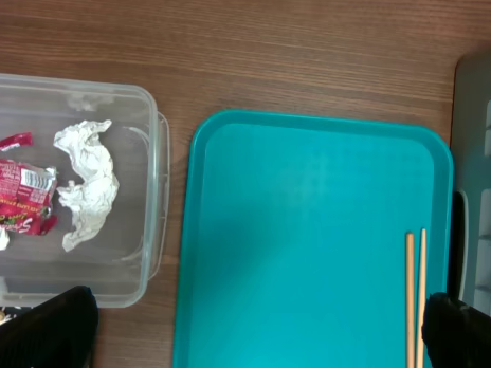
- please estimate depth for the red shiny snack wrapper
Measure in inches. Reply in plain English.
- 13.8 inches, roughly.
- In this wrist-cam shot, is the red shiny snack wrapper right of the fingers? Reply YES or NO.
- NO
